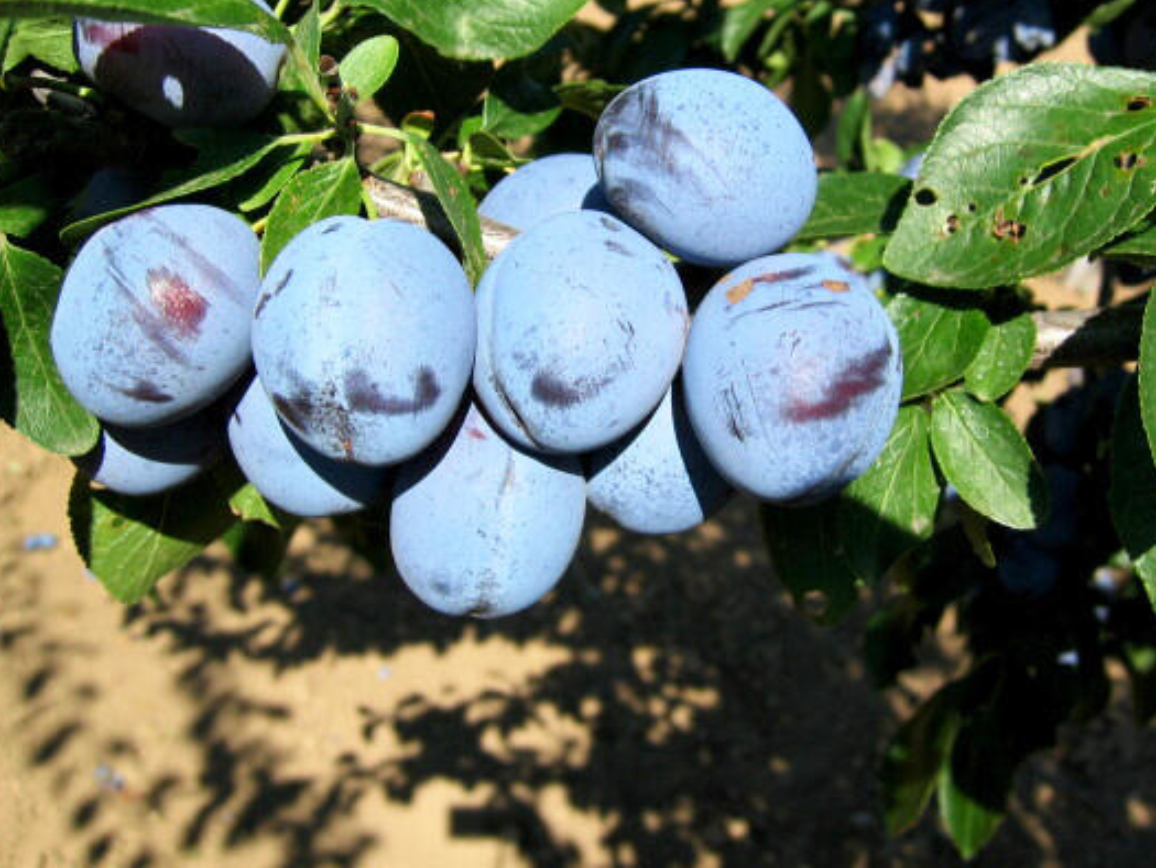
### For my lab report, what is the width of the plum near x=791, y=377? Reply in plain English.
Somewhere near 41 mm.

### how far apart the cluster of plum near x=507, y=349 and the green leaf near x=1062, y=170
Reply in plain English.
roughly 118 mm

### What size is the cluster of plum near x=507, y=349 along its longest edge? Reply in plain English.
I'd say 156 mm.

